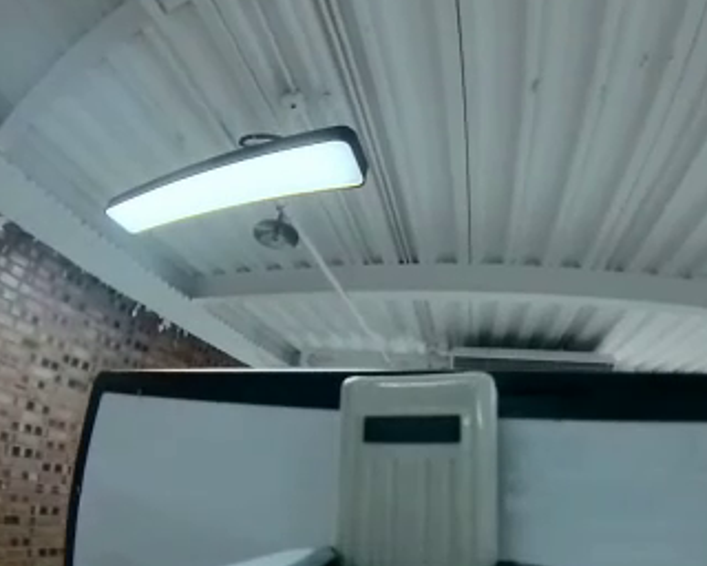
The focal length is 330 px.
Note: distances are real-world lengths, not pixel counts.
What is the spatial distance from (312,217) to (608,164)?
4.990 ft

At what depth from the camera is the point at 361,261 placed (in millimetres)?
2290

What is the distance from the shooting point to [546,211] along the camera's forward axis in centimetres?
154.9

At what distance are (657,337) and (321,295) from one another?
2844 millimetres

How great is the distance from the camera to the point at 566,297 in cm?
175.6

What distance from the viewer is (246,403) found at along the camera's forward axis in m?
0.152

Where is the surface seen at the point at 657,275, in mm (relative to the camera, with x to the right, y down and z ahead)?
(1854, -170, 1610)

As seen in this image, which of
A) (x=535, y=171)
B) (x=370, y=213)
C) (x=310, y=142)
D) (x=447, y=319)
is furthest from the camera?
(x=447, y=319)

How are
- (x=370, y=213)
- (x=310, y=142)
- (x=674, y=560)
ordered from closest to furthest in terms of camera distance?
1. (x=674, y=560)
2. (x=310, y=142)
3. (x=370, y=213)

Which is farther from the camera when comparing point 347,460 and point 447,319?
point 447,319

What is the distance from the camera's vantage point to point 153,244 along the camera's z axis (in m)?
2.462

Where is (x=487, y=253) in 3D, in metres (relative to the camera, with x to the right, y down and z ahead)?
(0.786, -0.204, 1.933)

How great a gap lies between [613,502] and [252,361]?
3546mm

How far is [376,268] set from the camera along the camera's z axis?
7.374ft

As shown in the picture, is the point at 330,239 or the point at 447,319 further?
the point at 447,319

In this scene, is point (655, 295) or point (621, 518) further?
point (655, 295)

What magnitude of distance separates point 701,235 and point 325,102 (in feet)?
6.462

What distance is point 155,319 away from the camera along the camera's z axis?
235.6 centimetres

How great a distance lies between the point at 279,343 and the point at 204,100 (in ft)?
9.297

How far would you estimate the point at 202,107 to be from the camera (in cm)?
145.2

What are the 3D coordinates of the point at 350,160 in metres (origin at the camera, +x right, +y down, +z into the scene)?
(-0.015, -0.371, 1.040)

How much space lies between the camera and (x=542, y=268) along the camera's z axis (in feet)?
6.150

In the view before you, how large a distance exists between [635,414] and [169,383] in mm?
234
